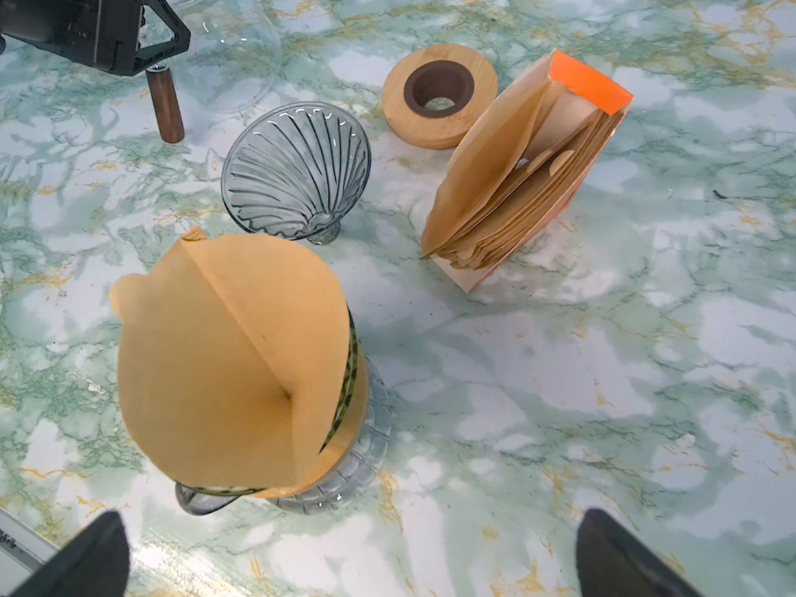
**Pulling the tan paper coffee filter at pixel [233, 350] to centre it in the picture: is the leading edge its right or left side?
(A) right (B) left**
A

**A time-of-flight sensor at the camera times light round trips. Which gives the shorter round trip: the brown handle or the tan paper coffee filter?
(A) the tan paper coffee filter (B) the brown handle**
A

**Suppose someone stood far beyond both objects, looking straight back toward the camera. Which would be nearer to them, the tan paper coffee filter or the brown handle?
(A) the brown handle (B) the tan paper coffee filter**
A

